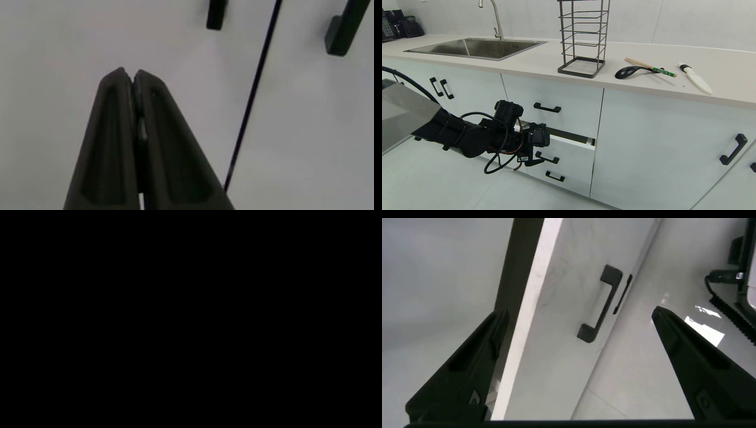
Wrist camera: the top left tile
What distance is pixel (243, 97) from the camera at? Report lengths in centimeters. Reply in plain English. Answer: Pixel (243, 97) has a depth from the camera of 30.4 cm.
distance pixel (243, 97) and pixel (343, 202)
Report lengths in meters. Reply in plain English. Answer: A string stretched from pixel (243, 97) to pixel (343, 202) would measure 0.121 m.
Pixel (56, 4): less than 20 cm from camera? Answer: No.
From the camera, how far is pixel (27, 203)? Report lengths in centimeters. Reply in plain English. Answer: The camera sees pixel (27, 203) at a depth of 51.0 cm.
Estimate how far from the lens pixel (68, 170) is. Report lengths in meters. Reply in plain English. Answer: From the viewpoint of this photo, pixel (68, 170) is 0.441 m away.
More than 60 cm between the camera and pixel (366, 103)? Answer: No.
